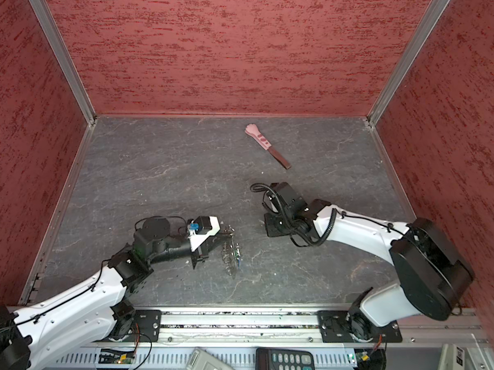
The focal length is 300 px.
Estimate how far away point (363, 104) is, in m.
1.23
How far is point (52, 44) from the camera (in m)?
0.99
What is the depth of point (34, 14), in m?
0.91
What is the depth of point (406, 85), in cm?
107.0
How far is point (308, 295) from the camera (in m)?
0.81
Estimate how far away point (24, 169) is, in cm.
85.1
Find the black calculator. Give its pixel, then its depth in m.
(277, 369), 0.676 m
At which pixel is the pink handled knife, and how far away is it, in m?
(252, 129), 1.153 m
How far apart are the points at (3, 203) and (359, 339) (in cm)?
96.2
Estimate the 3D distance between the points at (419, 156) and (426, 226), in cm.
62.4
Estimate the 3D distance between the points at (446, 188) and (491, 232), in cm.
17.6
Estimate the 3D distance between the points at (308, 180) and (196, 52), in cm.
60.0
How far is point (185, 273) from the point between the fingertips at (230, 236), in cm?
21.9
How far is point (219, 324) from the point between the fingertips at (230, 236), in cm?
24.5
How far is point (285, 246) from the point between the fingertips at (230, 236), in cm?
25.7
